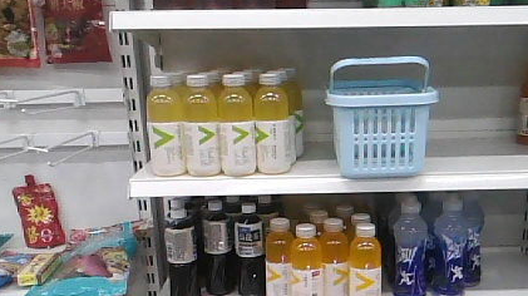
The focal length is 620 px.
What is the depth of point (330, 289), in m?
1.268
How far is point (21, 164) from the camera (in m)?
1.456
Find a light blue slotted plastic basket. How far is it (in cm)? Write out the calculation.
Location: (381, 133)
Endpoints: (332, 119), (430, 115)
Apparent size = √((430 - 332)² + (119 - 115)²) = 98 px
Physical size ≈ 17.2 cm
Depth = focal length · physical size / apparent size = 620 · 17.2 / 98 = 108.8 cm
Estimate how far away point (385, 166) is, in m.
1.120
